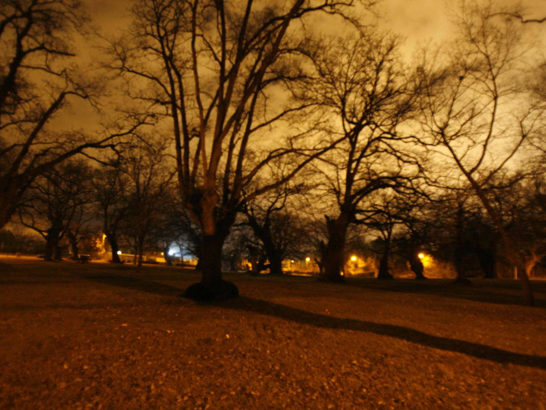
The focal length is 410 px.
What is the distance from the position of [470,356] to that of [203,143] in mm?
8703

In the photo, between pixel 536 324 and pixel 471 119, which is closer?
pixel 536 324

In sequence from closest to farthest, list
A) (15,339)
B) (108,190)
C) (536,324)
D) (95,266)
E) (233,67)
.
(15,339) < (536,324) < (233,67) < (95,266) < (108,190)

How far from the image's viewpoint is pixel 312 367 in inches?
224

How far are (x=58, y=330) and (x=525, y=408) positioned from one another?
6833mm

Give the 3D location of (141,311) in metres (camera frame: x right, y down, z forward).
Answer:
(-2.92, 2.35, 9.18)

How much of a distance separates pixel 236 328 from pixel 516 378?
14.9 feet

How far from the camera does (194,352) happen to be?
6128 millimetres

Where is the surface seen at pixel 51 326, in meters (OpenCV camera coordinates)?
(-3.83, 2.09, 7.17)

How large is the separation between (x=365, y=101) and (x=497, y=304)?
29.6 feet

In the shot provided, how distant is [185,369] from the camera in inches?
212

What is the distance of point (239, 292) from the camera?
544 inches

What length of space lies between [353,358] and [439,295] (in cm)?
1156

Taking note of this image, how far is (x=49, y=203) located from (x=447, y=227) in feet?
76.1

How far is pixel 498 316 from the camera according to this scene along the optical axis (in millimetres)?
10762

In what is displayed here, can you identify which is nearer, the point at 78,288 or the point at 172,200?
the point at 78,288

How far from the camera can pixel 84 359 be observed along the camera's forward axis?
217 inches

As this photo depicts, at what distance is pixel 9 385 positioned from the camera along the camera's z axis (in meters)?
4.54

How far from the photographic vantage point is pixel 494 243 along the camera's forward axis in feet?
65.8

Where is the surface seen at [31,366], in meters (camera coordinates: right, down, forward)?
(-2.97, 1.99, 5.10)

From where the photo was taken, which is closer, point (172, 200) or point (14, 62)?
point (14, 62)

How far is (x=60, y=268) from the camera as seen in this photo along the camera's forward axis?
2462 cm

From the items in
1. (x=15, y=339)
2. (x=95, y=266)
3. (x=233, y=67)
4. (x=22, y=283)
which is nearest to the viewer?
(x=15, y=339)
